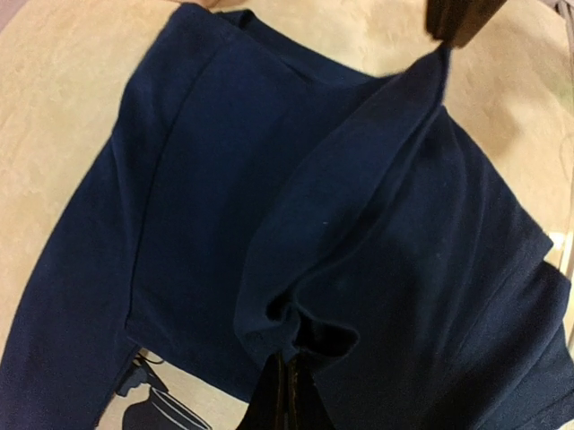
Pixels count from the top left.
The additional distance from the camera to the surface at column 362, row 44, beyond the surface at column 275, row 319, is 10 cm.
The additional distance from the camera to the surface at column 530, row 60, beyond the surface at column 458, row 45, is 13 cm.
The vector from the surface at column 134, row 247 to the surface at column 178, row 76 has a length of 12 cm.
